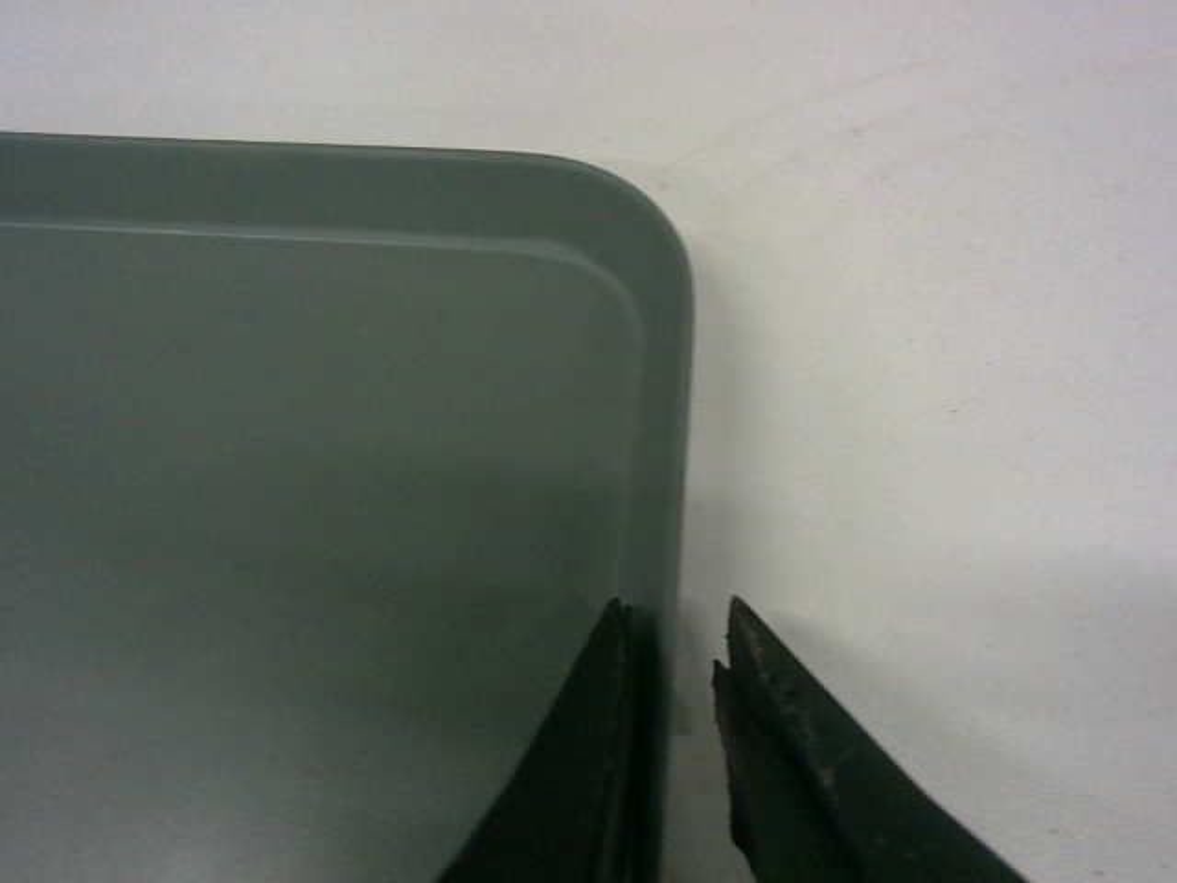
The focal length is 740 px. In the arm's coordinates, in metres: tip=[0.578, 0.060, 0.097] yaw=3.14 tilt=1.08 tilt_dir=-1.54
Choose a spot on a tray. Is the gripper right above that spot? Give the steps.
Tray: at (344, 403)
Spot straight below the gripper: (669, 621)
Error right in the picture: about -0.056 m
Error up in the picture: about 0.043 m
Picture right, in the arm's axes = (cos(yaw), sin(yaw)) = (cos(3.14), sin(3.14)) = (-1.000, 0.002)
Picture up, in the arm's axes = (-sin(yaw), cos(yaw)) = (-0.002, -1.000)
Move = error right * picture right + error up * picture up = -0.056 * (-1.000, 0.002) + 0.043 * (-0.002, -1.000) = (0.056, -0.043) m
New position = tip + move = (0.578, 0.060) + (0.056, -0.043) = (0.634, 0.017) m
Length of the move = sqrt(0.056^2 + (-0.043)^2) = 0.071 m
Lined up (within 0.02 m)? 0.071 >= 0.02, so no
